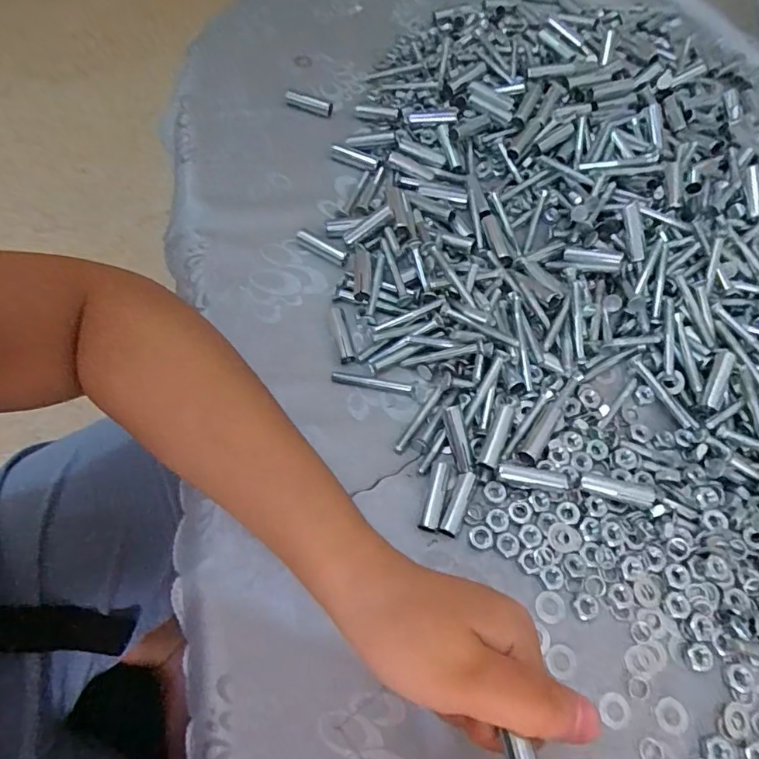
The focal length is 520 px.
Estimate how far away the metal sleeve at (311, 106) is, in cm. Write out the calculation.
Opposite edges: (284, 96), (332, 112)
Physical span: about 4.3 cm
Span in pixels = sqrt((332 - 284)^2 + (112 - 96)^2) = 51 px
Distance from the camera = focal length * physical span / span in pixels = 520 * 4.3 / 51 = 43.8 cm
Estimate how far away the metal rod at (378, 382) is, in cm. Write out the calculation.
Opposite edges: (330, 376), (414, 390)
Physical span: about 5.4 cm
Span in pixels = sqrt((414 - 330)^2 + (390 - 376)^2) = 85 px
Distance from the camera = focal length * physical span / span in pixels = 520 * 5.4 / 85 = 33.0 cm
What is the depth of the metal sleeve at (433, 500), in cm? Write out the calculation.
Opposite edges: (443, 460), (428, 530)
Physical span: about 4.1 cm
Span in pixels = sqrt((443 - 428)^2 + (530 - 460)^2) = 72 px
Distance from the camera = focal length * physical span / span in pixels = 520 * 4.1 / 72 = 29.6 cm
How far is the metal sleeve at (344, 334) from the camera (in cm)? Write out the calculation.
Opposite edges: (333, 304), (348, 363)
Physical span: about 4.0 cm
Span in pixels = sqrt((348 - 333)^2 + (363 - 304)^2) = 61 px
Distance from the camera = focal length * physical span / span in pixels = 520 * 4.0 / 61 = 34.1 cm
